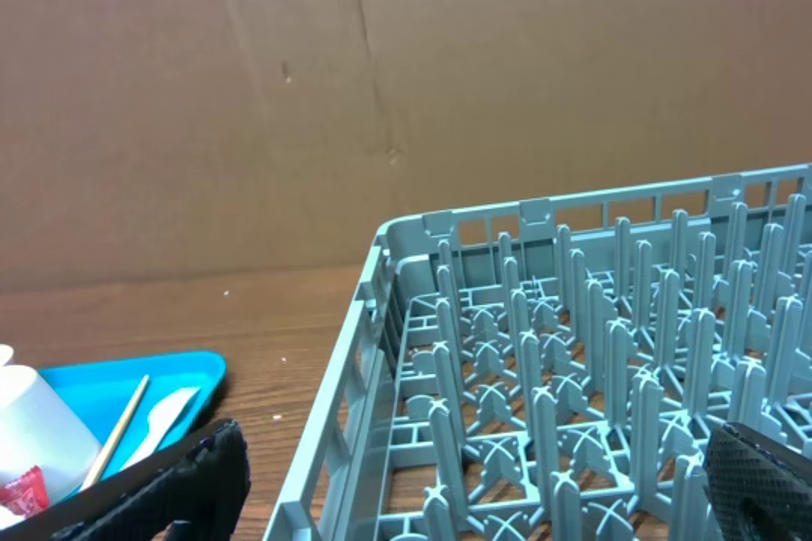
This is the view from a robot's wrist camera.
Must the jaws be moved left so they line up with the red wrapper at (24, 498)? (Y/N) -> Y
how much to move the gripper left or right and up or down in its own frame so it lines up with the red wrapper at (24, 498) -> Left: 28.2 centimetres; down: 18.4 centimetres
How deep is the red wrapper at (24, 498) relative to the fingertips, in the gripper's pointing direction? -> Approximately 14.1 centimetres
